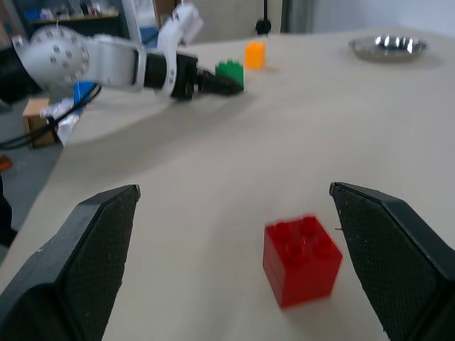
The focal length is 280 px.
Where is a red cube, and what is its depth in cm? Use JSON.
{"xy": [302, 258], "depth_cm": 14.1}
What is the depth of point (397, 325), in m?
0.066
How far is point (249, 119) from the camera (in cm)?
35.8
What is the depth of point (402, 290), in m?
0.065
